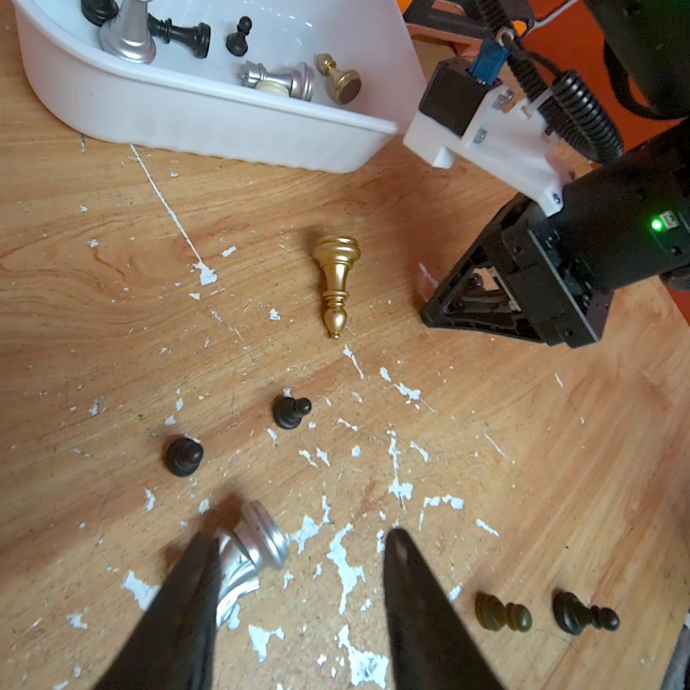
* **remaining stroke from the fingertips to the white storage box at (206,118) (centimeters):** 18.2
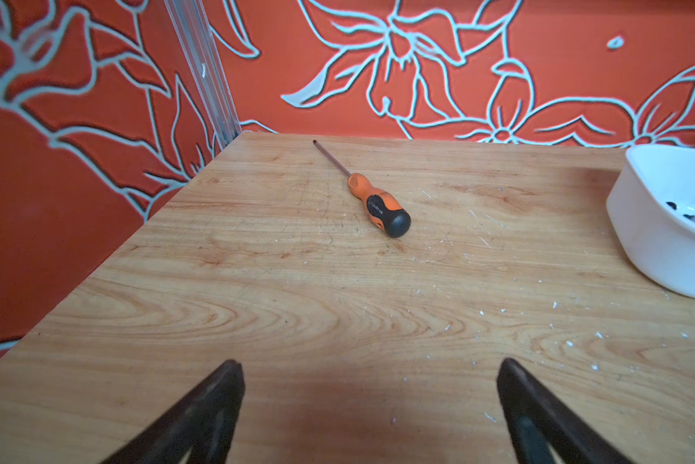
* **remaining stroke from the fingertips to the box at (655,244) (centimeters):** 12.7
